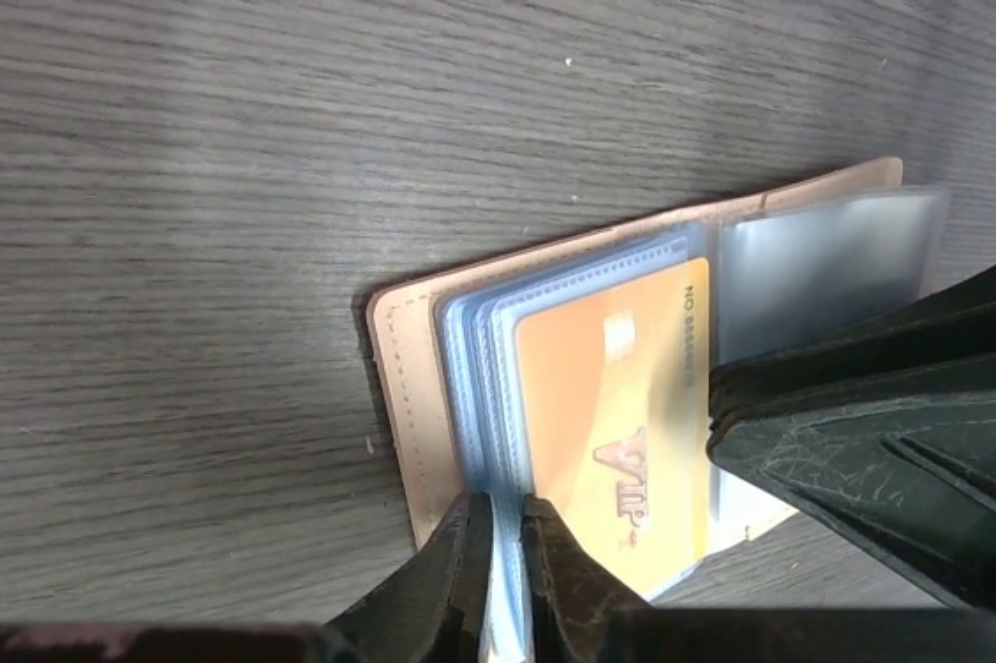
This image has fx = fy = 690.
How far left/right must the TCP travel to sit in line with the yellow-orange card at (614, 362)? Answer in inches. Number only. Use signs: + is right.
Answer:
+0.9
From the fingertips, how far forward (along the gripper axis) is the yellow-orange card? Answer in inches. Number only.
Answer:
1.0
